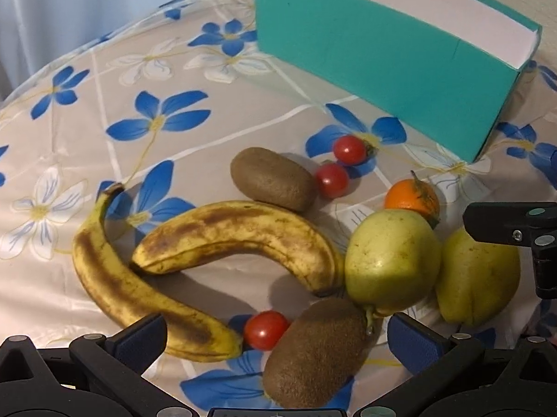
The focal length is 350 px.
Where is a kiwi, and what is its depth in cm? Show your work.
Location: (265, 176)
Edges: (231, 163), (316, 195)
Apparent size = √((316 − 231)² + (195 − 163)²) = 91 px
Real size ≈ 6.5 cm
Distance from the camera = focal length × real size / apparent size = 350 × 6.5 / 91 = 25.0 cm
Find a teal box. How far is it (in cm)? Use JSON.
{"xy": [419, 45], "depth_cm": 24.2}
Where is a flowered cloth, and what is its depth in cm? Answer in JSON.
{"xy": [153, 107], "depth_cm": 33.5}
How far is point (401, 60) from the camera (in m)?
0.27
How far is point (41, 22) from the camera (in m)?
0.38
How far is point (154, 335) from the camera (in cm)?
12.3
